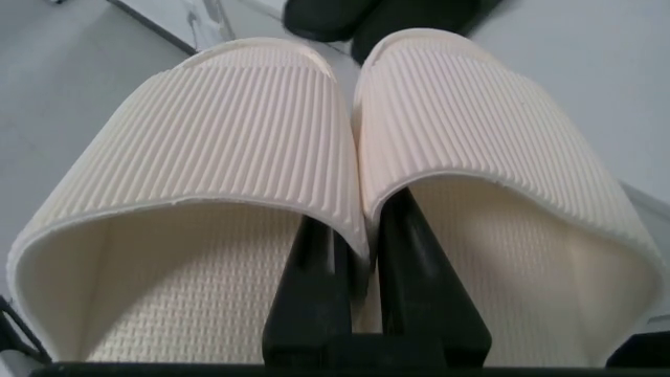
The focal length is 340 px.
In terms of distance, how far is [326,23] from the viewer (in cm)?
35.3

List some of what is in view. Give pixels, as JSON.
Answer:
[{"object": "white slippers", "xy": [251, 136]}]
